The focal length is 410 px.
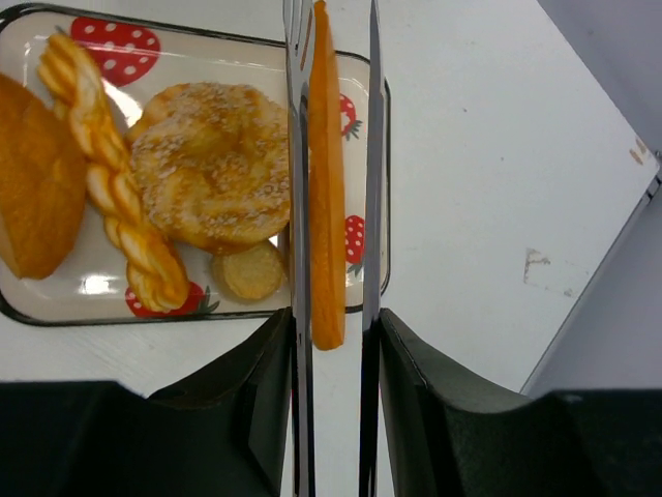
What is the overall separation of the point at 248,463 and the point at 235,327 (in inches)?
13.46

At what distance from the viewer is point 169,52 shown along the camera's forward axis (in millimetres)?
371

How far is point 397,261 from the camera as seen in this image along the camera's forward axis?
0.453 metres

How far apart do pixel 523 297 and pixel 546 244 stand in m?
0.076

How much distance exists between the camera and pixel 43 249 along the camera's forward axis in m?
0.286

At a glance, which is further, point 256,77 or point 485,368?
point 485,368

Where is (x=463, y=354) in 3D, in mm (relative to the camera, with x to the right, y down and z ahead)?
(149, 118, 483)

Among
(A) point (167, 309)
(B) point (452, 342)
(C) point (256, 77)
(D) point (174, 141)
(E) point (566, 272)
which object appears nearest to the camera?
(D) point (174, 141)

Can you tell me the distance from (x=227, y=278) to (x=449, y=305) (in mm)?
259

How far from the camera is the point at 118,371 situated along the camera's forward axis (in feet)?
1.195

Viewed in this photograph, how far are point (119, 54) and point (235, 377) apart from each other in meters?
0.383

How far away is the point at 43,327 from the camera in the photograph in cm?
34.4

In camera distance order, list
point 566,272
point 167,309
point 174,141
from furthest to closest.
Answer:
point 566,272
point 167,309
point 174,141

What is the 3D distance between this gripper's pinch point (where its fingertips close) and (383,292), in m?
0.299

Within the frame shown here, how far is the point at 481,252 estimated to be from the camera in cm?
49.0

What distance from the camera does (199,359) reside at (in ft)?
1.268

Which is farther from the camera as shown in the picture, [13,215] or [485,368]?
[485,368]

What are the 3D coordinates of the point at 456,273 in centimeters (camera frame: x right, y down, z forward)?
(13.8, 2.2, 47.8)

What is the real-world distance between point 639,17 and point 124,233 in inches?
24.40

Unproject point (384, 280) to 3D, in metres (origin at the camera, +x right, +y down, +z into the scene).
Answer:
(0.049, 0.027, 0.445)

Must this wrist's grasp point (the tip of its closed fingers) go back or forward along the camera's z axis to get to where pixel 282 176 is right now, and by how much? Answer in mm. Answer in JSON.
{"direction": "forward", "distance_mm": 135}

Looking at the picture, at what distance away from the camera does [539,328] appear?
520 mm

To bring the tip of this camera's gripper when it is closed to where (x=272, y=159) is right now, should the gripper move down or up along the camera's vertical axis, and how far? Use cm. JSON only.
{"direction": "up", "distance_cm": 8.3}

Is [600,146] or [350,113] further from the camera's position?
[600,146]

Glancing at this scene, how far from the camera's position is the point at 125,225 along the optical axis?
32.1cm

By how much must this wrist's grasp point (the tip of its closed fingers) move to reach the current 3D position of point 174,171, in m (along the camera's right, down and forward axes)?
(-0.109, -0.074, 0.121)
